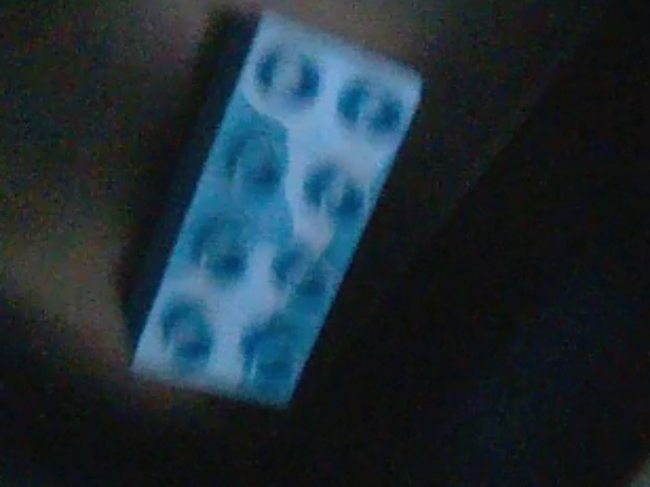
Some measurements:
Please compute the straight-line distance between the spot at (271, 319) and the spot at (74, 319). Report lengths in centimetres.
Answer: Approximately 3.9 cm.
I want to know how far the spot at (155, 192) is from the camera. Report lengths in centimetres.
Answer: It's roughly 15.4 cm from the lens.
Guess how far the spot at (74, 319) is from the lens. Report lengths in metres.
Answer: Its depth is about 0.157 m.
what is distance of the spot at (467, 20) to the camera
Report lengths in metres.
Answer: 0.163 m.
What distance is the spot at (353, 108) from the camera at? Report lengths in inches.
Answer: Looks like 5.6 in.
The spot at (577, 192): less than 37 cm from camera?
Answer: yes
